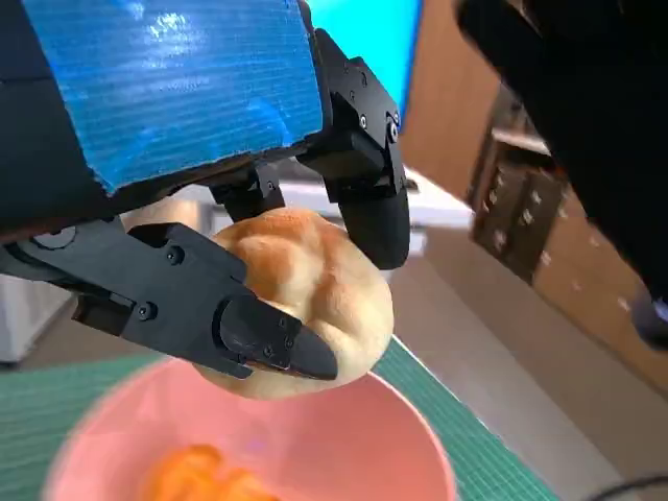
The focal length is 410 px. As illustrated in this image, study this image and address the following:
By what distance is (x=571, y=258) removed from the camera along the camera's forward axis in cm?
249.1

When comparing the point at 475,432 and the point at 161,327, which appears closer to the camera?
the point at 161,327

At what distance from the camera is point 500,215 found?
10.513 ft

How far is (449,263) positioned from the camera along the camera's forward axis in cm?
302.8

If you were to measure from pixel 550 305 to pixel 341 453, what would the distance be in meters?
2.73

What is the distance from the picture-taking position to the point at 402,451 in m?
0.25

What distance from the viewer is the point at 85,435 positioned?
20.0cm

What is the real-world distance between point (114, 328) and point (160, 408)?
0.628ft

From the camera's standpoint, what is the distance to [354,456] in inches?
10.54

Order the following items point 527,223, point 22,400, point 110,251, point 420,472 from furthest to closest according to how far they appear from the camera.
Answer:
point 527,223 > point 22,400 > point 420,472 > point 110,251

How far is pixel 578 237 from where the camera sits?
2451mm

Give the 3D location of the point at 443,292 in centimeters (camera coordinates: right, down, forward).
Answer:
(68.5, 24.6, 254.0)

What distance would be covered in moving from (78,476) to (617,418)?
2.06 metres

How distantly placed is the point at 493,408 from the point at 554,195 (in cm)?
171.3

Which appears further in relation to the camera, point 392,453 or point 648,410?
point 648,410

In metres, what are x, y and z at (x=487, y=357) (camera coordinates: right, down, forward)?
(0.741, 0.498, 1.946)

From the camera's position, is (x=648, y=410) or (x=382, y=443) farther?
(x=648, y=410)

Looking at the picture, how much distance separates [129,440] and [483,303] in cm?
249.5

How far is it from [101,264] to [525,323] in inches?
100.59

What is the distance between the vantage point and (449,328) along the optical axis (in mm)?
2140

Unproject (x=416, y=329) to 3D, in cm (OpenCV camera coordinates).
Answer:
(43.0, 38.8, 208.9)

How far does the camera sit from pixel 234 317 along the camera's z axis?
0.10 meters

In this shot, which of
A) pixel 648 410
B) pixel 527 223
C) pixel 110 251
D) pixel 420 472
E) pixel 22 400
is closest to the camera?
pixel 110 251
